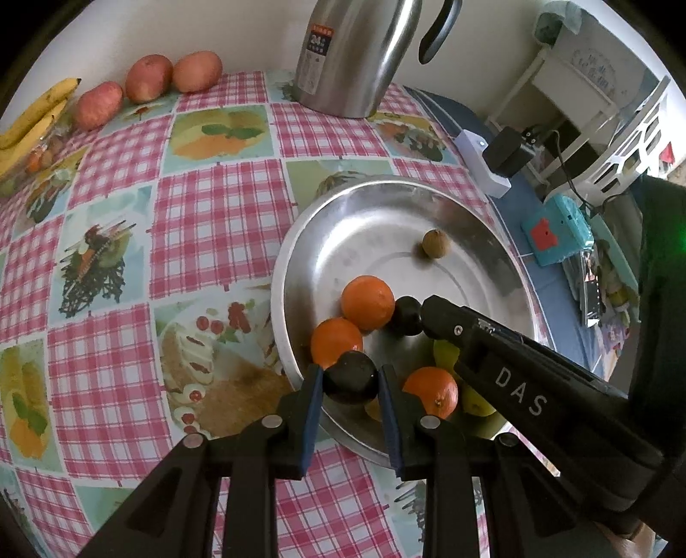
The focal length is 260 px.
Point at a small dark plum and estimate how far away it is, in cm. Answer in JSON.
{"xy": [351, 382], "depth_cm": 11.4}
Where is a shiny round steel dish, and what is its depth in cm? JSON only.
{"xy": [368, 227], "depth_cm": 21.6}
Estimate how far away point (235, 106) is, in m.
0.23
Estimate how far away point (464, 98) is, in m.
0.42
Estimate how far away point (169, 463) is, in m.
0.05
